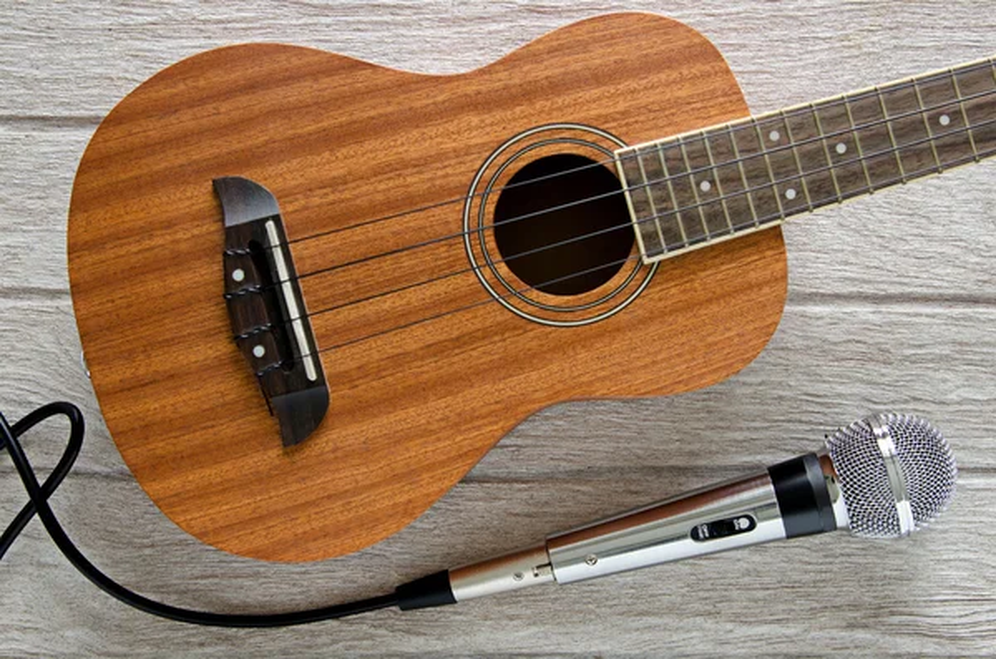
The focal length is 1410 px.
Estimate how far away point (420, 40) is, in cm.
64.1
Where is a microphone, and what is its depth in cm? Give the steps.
Pixel: (739, 513)
Edges: (400, 598), (953, 458)
Size in the image = sqrt((953 - 400)^2 + (598 - 458)^2) = 570 px
Physical size ≈ 23.5 cm
Depth = focal length * physical size / size in the image = 1410 * 23.5 / 570 = 58.1 cm
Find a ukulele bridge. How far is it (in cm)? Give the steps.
Pixel: (271, 309)
Edges: (234, 176), (304, 439)
Size in the image = sqrt((304 - 234)^2 + (439 - 176)^2) = 272 px
Physical size ≈ 10.8 cm
Depth = focal length * physical size / size in the image = 1410 * 10.8 / 272 = 56.0 cm
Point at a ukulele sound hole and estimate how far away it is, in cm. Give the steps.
Pixel: (560, 228)
Edges: (537, 160), (591, 289)
Size in the image = sqrt((591 - 537)^2 + (289 - 160)^2) = 140 px
Physical size ≈ 6.1 cm
Depth = focal length * physical size / size in the image = 1410 * 6.1 / 140 = 61.4 cm
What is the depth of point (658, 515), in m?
0.59
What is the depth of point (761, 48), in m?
0.65
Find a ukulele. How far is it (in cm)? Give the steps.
Pixel: (440, 259)
Edges: (88, 352), (991, 107)
Size in the image = sqrt((991 - 88)^2 + (352 - 107)^2) = 936 px
Physical size ≈ 38.1 cm
Depth = focal length * physical size / size in the image = 1410 * 38.1 / 936 = 57.4 cm
